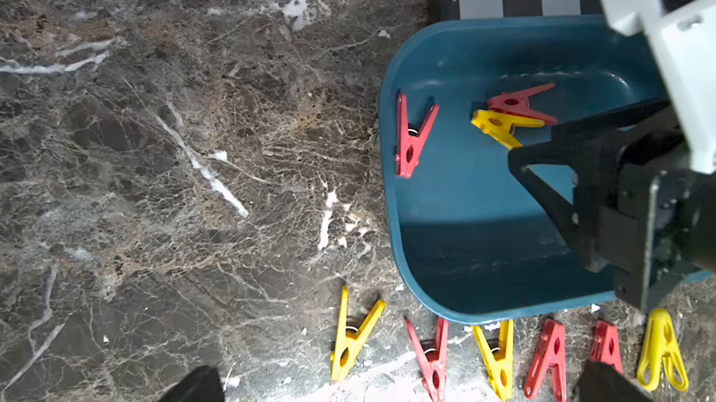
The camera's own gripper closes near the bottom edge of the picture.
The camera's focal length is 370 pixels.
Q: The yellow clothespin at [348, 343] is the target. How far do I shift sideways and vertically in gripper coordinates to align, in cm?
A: Left 3.1 cm, down 11.8 cm
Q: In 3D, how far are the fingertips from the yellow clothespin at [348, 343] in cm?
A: About 16.3 cm
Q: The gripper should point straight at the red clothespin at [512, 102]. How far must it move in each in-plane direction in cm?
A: Right 8.9 cm, up 0.5 cm
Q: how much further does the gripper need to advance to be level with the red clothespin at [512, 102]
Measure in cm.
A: About 21.2 cm
